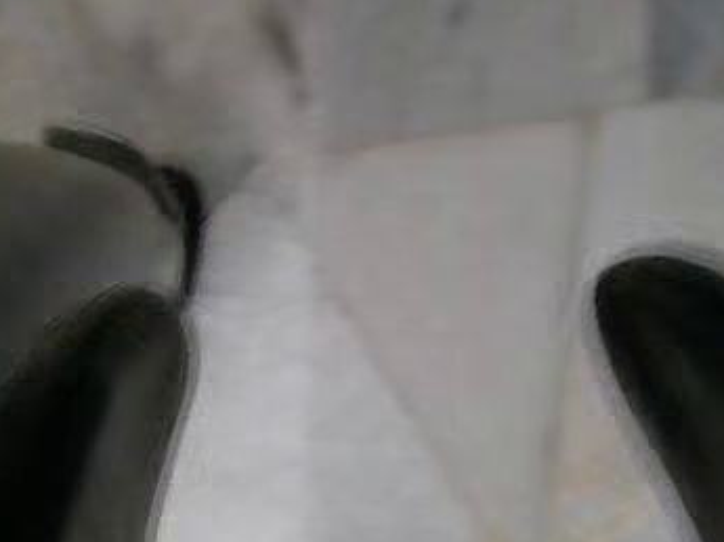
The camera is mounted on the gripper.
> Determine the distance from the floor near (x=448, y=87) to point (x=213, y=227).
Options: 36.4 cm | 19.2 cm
19.2 cm
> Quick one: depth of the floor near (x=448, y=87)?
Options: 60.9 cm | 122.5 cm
60.9 cm
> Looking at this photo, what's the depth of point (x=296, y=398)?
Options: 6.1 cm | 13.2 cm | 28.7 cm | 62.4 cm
62.4 cm
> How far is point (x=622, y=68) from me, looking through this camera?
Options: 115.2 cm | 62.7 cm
62.7 cm
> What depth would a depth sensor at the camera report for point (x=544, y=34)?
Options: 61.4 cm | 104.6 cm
61.4 cm
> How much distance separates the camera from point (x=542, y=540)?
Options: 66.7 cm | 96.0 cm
66.7 cm
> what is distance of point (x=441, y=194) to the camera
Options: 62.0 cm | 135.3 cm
62.0 cm
